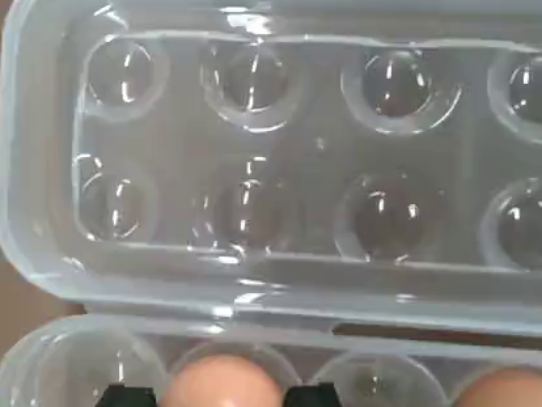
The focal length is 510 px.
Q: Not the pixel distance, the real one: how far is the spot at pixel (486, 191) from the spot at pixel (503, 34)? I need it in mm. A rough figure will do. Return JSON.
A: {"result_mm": 50}
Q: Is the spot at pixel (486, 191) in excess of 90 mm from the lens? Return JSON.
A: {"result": true}
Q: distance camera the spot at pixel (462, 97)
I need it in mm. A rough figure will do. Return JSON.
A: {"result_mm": 170}
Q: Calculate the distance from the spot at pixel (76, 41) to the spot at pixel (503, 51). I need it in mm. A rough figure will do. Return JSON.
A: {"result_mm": 142}
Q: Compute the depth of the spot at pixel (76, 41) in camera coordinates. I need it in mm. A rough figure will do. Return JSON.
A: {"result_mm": 177}
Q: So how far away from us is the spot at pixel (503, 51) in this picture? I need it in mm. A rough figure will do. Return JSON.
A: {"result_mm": 169}
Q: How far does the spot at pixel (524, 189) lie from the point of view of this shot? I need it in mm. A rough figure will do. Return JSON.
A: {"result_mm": 168}
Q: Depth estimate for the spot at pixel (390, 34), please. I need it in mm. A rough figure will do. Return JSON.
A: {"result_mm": 172}
